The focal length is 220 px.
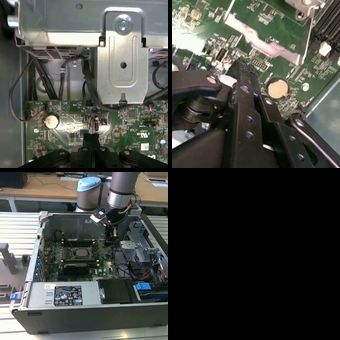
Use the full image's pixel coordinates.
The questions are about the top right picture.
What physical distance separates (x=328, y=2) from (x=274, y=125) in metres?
0.131

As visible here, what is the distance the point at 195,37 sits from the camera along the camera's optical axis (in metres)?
0.193

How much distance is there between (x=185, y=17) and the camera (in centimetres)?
18.4

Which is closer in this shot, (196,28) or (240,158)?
(240,158)

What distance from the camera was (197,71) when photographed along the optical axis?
0.379ft

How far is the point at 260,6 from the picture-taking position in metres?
0.187

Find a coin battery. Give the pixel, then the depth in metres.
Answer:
(277, 89), 0.217 metres

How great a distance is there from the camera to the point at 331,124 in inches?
9.27

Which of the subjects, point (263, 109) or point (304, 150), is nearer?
point (304, 150)

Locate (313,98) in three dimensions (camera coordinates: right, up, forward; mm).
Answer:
(57, -15, 231)

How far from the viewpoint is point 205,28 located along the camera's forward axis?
190 millimetres

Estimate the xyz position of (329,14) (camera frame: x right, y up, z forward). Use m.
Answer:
(0.060, 0.057, 0.193)

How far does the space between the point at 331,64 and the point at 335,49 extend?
0.024m

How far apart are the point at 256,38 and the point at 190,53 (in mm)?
61

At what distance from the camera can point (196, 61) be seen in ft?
0.664

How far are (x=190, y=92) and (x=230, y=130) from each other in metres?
0.028

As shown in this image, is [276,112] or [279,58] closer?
[276,112]

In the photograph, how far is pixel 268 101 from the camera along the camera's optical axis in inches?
5.31
